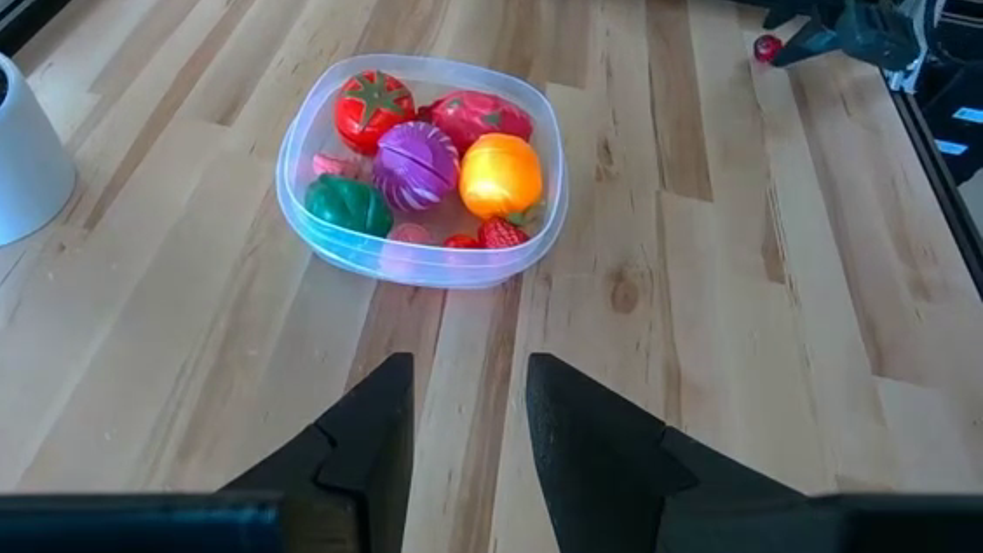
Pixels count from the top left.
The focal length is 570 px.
With the gripper opened to 2.1 cm, will the produce near (x=434, y=164) fit between the fingers? True or false? False.
Range to the produce near (x=434, y=164) (cm)? Leave out the unit. 33.0
